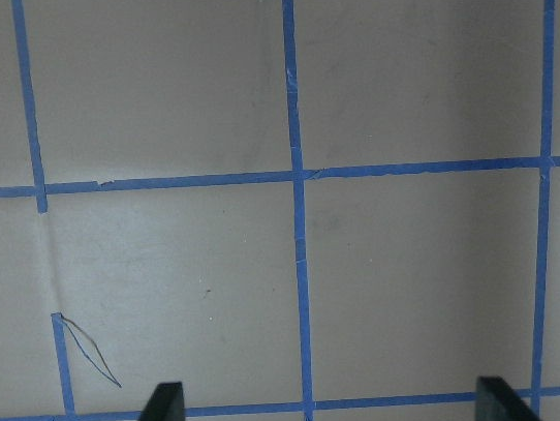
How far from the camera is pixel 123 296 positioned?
478mm

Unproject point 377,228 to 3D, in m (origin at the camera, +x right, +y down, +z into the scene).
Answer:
(0.095, 0.017, 0.465)

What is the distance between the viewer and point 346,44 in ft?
1.44

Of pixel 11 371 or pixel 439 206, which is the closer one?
pixel 439 206

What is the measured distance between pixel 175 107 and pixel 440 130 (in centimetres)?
24.9

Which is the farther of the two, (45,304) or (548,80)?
(45,304)

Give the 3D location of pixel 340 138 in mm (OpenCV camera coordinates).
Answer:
(57, -68, 452)

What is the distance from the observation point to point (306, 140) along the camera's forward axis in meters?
0.45

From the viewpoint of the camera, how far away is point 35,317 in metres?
0.48

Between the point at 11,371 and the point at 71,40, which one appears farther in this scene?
the point at 11,371

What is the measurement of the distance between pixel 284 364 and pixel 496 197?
10.51 inches

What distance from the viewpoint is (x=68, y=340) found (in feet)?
1.59

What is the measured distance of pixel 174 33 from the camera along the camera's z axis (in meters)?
0.44

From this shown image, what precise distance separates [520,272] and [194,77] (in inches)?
14.44

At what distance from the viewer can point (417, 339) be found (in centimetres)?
48.2

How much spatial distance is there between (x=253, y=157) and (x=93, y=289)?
205 mm

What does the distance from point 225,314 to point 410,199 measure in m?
0.21

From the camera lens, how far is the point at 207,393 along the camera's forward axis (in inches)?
19.40

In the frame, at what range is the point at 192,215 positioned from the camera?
18.30 inches

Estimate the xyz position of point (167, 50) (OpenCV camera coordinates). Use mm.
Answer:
(-102, -146, 442)

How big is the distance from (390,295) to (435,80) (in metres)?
0.21
